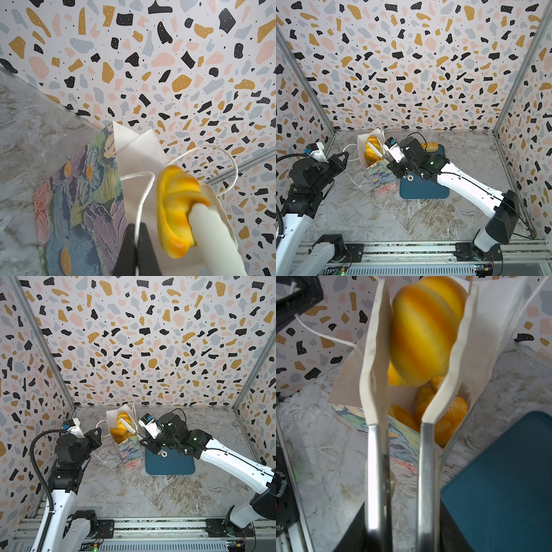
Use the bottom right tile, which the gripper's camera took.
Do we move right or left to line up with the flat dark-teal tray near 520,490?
right
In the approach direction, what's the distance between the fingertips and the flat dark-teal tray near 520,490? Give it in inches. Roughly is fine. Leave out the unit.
6
